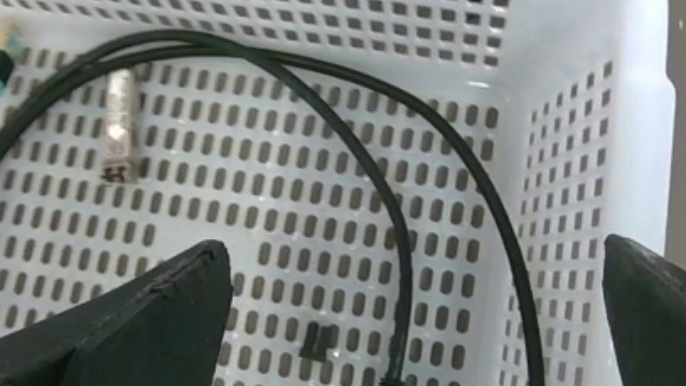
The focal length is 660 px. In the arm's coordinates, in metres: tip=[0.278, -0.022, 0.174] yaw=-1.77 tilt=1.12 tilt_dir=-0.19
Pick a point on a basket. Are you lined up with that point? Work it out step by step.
Basket: pixel (508, 4)
Going straight down, the gripper lands at: (428, 294)
Error right in the picture ≈ 0.034 m
Error up in the picture ≈ 0.109 m
Picture right, in the arm's axes = (cos(yaw), sin(yaw)) = (cos(-1.77), sin(-1.77)) = (-0.198, -0.980)
Picture up, in the arm's axes = (-sin(yaw), cos(yaw)) = (0.980, -0.198)
Move = error right × picture right + error up × picture up = 0.034 × (-0.198, -0.980) + 0.109 × (0.980, -0.198) = (0.100, -0.055) m
Target = tip + move = (0.278, -0.022) + (0.100, -0.055) = (0.378, -0.077) m
Length of the move = √(0.100² + (-0.055)²) = 0.114 m
Lined up (within 0.02 m)? 0.114 ≥ 0.02, so no
